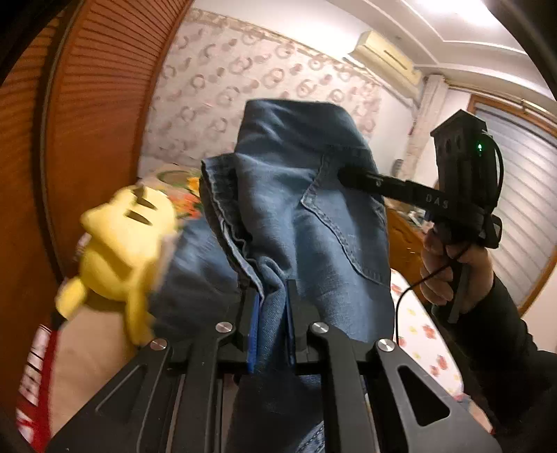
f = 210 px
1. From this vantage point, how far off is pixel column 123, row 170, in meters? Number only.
0.783
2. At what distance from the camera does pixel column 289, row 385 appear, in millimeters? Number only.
91
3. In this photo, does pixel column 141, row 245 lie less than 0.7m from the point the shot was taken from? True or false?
True
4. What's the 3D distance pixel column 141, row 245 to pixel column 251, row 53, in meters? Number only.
1.835
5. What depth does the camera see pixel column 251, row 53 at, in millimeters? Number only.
1356
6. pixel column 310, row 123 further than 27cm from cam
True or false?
False
